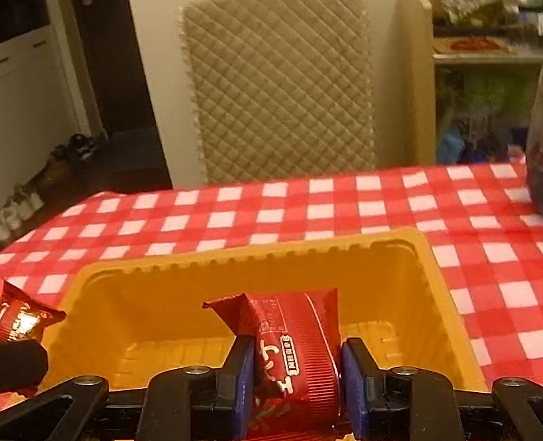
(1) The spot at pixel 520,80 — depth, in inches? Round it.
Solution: The depth is 48 inches.
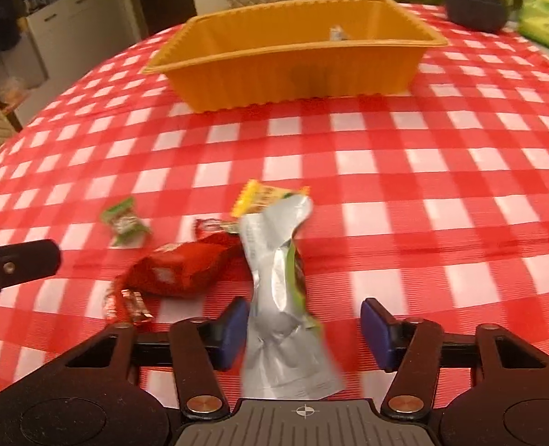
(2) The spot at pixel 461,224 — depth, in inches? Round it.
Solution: The depth is 8 inches.
